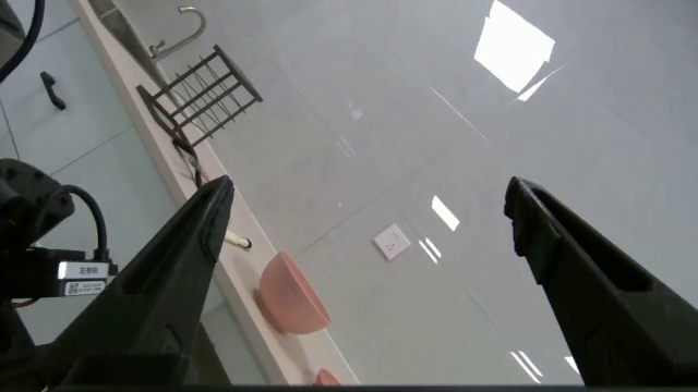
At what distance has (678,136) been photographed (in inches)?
44.74

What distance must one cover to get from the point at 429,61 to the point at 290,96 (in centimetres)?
56.8

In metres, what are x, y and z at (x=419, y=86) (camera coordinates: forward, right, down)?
(1.352, 0.282, -0.422)

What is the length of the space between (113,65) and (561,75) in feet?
4.607

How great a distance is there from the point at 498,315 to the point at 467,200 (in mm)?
356

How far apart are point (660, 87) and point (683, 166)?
0.310m

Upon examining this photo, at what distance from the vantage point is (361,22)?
5.030ft

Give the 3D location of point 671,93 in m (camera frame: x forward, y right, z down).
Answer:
(1.203, 1.124, -0.358)

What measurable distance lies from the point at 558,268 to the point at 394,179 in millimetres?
1127

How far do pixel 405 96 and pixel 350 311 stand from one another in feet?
2.654

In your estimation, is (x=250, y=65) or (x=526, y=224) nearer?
(x=526, y=224)

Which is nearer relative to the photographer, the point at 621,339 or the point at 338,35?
the point at 621,339

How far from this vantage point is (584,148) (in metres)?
1.168

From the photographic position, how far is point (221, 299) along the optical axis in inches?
20.08

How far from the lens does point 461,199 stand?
114.5cm

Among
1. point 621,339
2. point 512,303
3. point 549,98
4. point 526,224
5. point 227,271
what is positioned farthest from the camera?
point 549,98

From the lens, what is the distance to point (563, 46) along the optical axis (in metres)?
1.343

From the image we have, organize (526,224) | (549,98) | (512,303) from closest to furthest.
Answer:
1. (526,224)
2. (512,303)
3. (549,98)

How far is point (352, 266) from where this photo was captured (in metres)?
1.114

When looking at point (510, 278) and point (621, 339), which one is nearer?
point (621, 339)

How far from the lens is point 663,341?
6.3 cm

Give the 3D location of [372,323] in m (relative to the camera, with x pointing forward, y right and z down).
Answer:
(1.035, 0.079, 0.373)

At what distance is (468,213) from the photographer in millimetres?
1124
